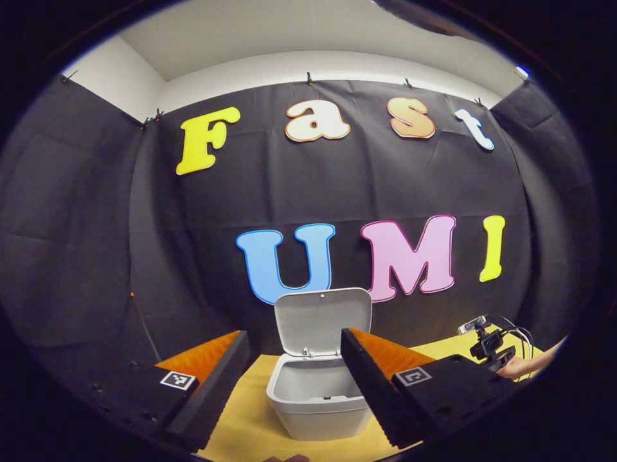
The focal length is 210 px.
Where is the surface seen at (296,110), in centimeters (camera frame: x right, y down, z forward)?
(-3.6, -54.3, 68.1)

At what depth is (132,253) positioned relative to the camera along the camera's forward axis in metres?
0.568

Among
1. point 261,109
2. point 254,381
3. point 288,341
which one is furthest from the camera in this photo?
point 261,109

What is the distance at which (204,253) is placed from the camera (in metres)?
0.687

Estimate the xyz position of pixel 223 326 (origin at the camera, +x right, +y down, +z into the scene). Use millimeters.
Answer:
(-340, 441, 701)

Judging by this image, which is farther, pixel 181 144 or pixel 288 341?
pixel 181 144

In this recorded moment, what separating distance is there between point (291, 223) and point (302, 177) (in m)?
0.181

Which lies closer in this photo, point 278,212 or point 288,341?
point 288,341

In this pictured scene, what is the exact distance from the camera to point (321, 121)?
0.671 metres

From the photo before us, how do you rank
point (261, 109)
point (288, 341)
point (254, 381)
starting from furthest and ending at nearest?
point (261, 109)
point (254, 381)
point (288, 341)

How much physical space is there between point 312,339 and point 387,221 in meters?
0.468

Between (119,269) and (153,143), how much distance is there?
0.651 metres

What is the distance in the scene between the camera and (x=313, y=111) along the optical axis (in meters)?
0.679

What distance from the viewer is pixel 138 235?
0.604 m

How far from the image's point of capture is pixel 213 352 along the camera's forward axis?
9.3 centimetres

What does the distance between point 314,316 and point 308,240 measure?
31.6cm

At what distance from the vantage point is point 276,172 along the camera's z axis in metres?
0.676

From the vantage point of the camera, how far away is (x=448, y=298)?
634mm

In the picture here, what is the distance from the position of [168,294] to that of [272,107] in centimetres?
97.1

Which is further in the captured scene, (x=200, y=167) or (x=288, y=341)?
(x=200, y=167)

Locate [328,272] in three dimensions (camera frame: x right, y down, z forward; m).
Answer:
(0.067, 0.153, 0.655)

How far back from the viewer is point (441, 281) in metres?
0.632

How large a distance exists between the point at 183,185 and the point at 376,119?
826 mm
